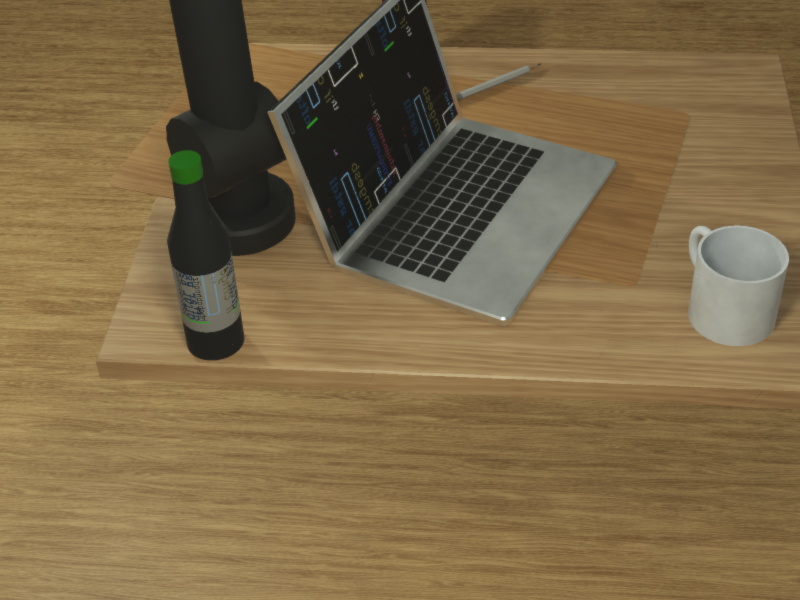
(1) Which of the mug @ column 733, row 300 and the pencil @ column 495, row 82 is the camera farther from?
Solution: The pencil
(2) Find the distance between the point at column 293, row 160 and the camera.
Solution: Approximately 1.38m
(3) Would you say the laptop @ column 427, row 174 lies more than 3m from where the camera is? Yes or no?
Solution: No
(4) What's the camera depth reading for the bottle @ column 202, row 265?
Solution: Approximately 1.27m
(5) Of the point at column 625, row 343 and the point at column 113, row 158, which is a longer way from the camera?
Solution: The point at column 113, row 158
